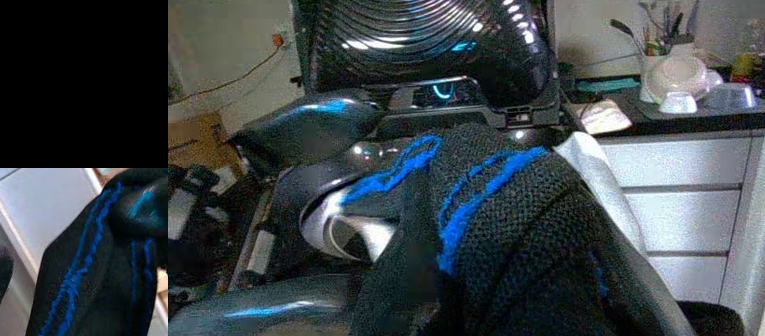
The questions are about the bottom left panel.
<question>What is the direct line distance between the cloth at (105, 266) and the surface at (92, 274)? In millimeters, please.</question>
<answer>6 mm.</answer>
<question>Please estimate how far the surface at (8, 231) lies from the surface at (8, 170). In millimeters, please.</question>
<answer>90 mm.</answer>
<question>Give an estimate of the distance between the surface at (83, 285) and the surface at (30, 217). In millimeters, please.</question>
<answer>298 mm.</answer>
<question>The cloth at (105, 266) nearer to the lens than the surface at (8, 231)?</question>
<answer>Yes.</answer>
